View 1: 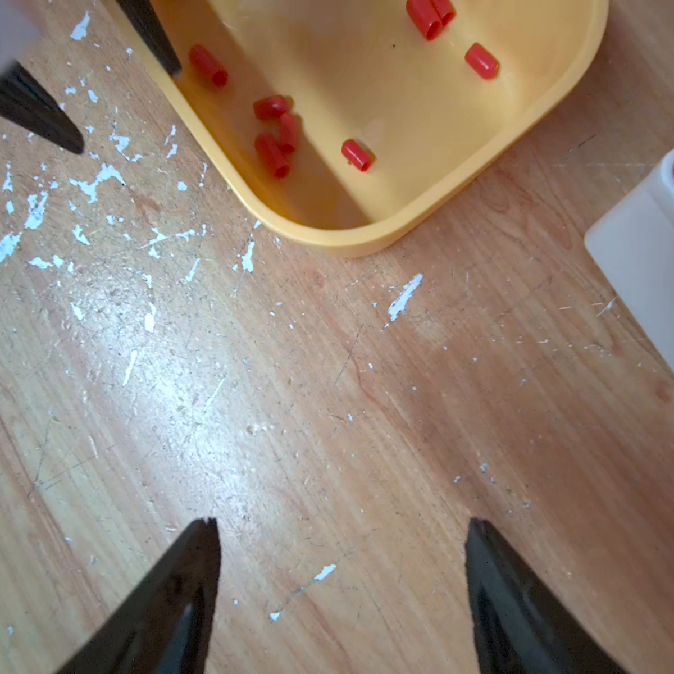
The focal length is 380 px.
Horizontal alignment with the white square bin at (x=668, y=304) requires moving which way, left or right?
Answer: Right.
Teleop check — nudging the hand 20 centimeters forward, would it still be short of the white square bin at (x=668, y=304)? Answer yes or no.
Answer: No.
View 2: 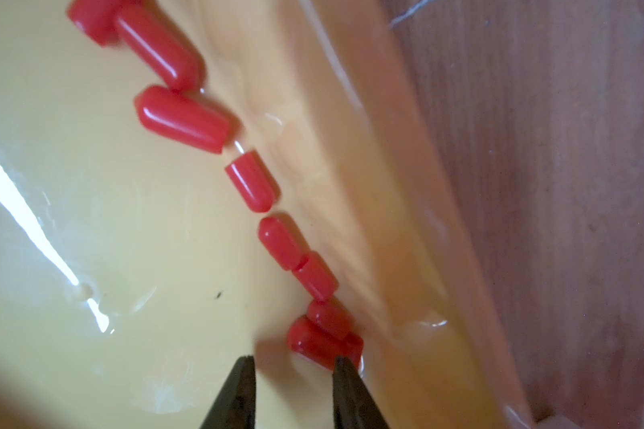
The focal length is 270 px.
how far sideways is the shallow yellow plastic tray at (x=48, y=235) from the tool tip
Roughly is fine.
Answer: Left by 8 centimeters.
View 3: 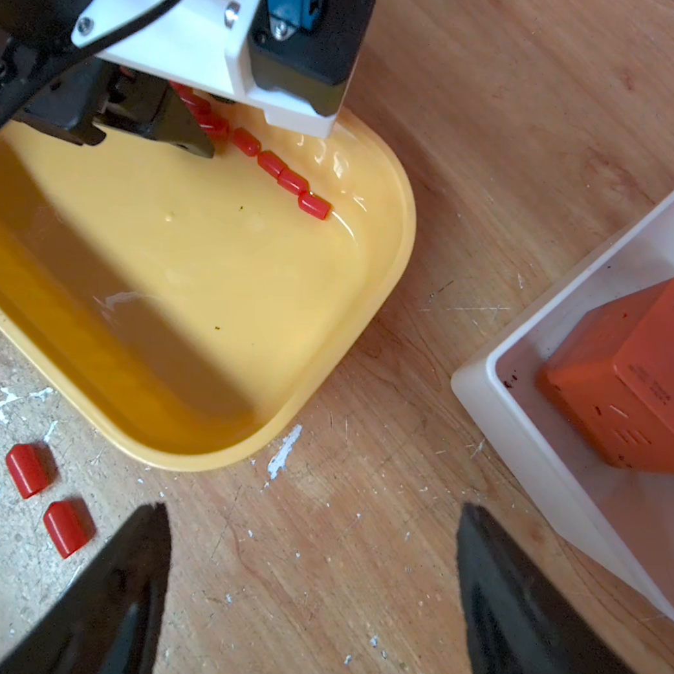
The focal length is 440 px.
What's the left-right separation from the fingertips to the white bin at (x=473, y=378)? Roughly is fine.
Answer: Right by 7 centimeters.
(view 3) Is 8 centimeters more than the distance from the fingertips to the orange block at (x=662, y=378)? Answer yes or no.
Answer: No.
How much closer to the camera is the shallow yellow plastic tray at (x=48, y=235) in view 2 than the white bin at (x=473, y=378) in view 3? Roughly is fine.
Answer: 11 centimeters.
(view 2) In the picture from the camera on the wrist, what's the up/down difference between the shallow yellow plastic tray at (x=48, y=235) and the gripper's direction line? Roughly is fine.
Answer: Up by 5 centimeters.
